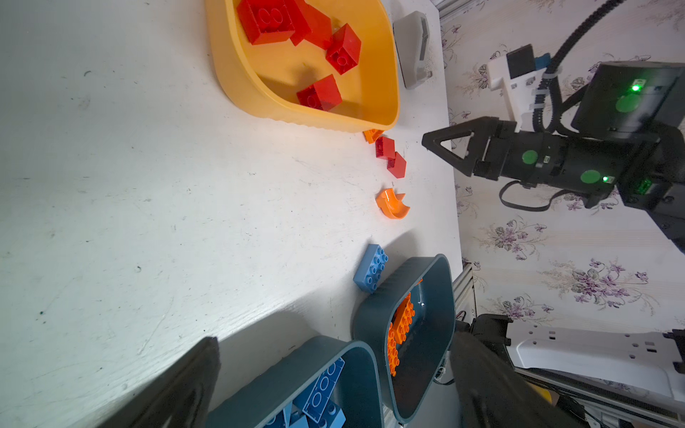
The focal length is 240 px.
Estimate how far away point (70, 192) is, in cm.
15.5
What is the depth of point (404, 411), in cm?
33.8
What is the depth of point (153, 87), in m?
0.189
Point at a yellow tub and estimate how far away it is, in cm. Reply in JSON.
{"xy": [253, 85], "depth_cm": 18.6}
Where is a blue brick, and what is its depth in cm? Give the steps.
Position in the image: (374, 259)
Opposite edges: (361, 289), (381, 247)
Span in the image = sqrt((381 - 361)**2 + (289 - 247)**2) = 47 px
Physical span ~ 6.6 cm
Distance from the camera = focal length * physical span / span in the image = 240 * 6.6 / 47 = 33.7 cm
